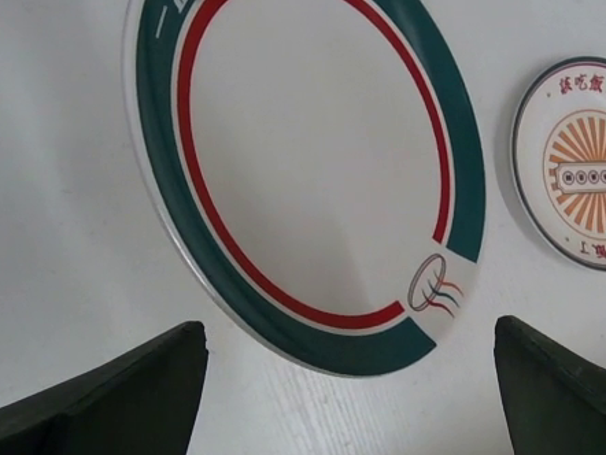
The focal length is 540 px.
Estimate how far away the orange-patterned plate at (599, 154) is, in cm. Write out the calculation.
Real size ≈ 17.7 cm
Edges: (599, 58), (599, 269)
Size in pixels = 269 - 58 = 211 px
Distance = focal length * real size / size in pixels = 540 * 17.7 / 211 = 45.3 cm
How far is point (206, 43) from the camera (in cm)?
17.2
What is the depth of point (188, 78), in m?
0.166
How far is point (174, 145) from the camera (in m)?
0.156
